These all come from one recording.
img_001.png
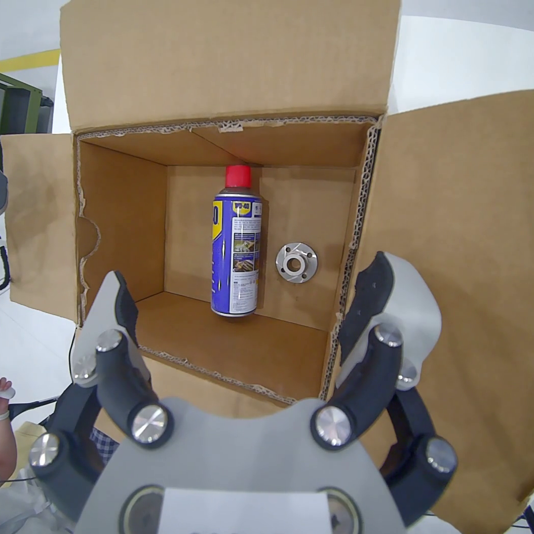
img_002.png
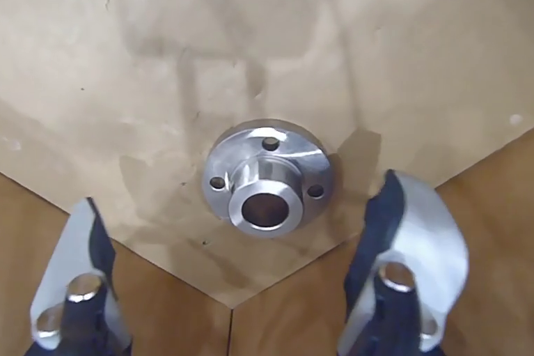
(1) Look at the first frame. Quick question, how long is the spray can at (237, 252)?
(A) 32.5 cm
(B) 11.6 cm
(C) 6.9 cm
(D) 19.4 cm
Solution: (D) 19.4 cm
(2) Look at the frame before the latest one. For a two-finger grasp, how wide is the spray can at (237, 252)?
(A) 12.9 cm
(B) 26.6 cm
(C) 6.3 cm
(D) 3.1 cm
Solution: (C) 6.3 cm
